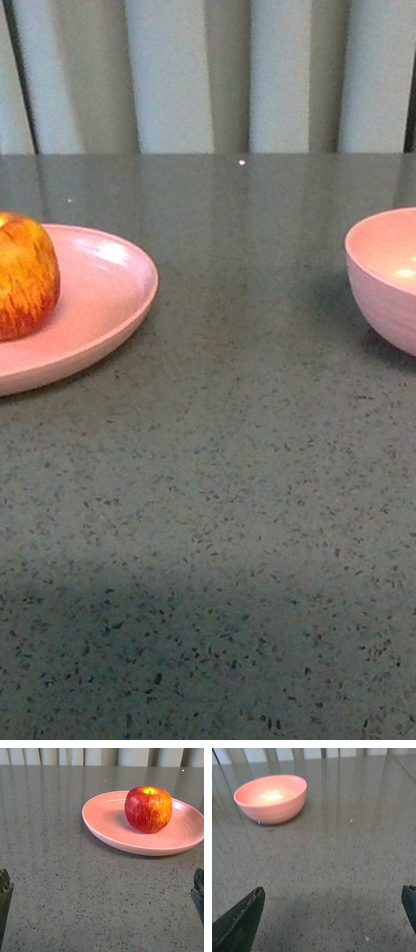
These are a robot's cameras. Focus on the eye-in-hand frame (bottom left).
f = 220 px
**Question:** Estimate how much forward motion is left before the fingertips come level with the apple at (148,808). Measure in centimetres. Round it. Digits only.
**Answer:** 20

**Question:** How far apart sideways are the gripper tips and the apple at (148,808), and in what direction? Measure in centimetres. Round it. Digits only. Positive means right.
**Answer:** +9

